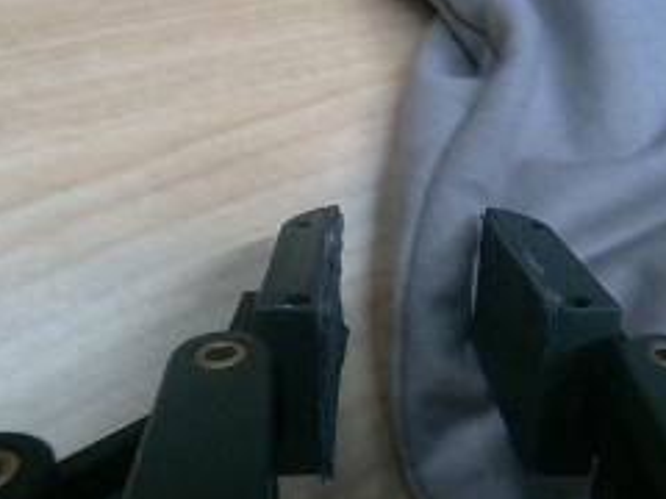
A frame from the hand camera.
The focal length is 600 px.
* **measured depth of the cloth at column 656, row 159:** 5.1 in
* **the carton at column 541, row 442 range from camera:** not visible
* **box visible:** no
